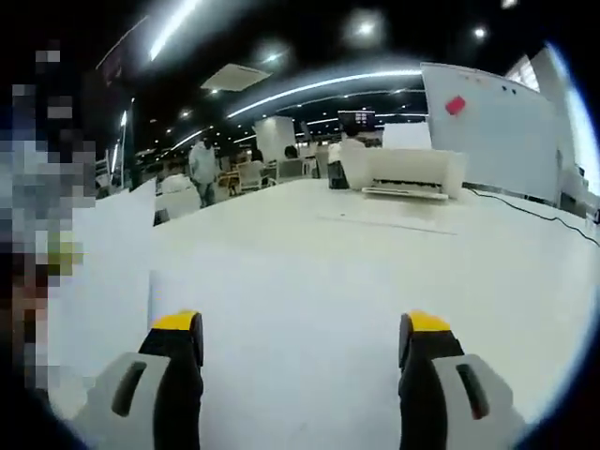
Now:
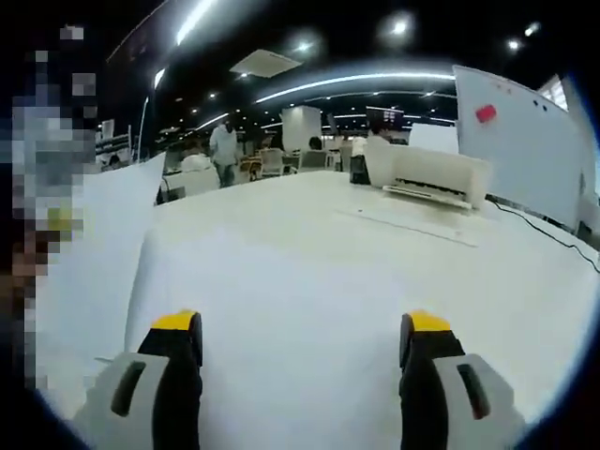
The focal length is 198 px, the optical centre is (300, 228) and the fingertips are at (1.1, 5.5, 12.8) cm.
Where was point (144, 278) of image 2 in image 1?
[151, 300]
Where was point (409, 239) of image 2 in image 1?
[392, 237]
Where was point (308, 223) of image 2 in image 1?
[297, 231]
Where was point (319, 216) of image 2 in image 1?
[305, 223]
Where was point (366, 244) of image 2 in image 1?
[353, 244]
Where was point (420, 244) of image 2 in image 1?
[403, 240]
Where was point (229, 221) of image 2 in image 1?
[222, 237]
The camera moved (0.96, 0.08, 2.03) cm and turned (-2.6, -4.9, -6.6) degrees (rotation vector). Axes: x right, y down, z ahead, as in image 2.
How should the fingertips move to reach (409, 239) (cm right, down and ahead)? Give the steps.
In image 1: (392, 237)
Lens distortion: too large to triangulate
Depth by eye ≈ 25.5 cm
Right of the camera ≈ 15.6 cm
Down from the camera ≈ 1.6 cm
Offset = (right, down, depth) - fingertips = (15.6, 1.6, 25.5) - (1.1, 5.5, 12.8) = (14.5, -3.9, 12.7) cm
Would closing now pinch that exact spot? no
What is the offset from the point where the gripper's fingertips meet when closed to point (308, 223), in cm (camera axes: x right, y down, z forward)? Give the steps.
In image 1: (297, 231)
Lens distortion: small
With the camera's turn undone = (297, 231) rotated by (2.6, 4.9, 6.6) degrees = (314, 223)
Parallax in x = 314 - 308 = 6 px, too small to triangulate
Depth by eye ≈ 32.4 cm
Right of the camera = (x - centre x) · depth / focal length = (308 - 300) · 32.4 / 198 = 1.3 cm
Down from the camera = (y - centre y) · depth / focal length = (223 - 228) · 32.4 / 198 = -0.8 cm
Offset = (right, down, depth) - fingertips = (1.3, -0.8, 32.4) - (1.1, 5.5, 12.8) = (0.2, -6.3, 19.6) cm
Would closing now pinch that exact spot? no
